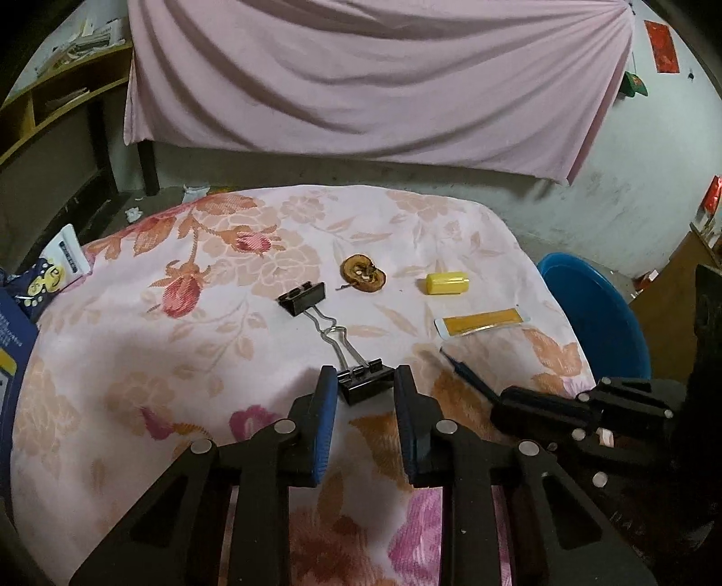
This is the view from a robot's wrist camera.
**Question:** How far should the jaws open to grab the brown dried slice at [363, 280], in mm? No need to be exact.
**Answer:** Roughly 31 mm.

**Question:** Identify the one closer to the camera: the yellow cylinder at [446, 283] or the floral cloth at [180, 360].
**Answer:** The floral cloth.

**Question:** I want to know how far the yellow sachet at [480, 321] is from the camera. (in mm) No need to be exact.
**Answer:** Roughly 180 mm.

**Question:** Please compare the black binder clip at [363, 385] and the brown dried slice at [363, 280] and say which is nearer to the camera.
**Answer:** The black binder clip.

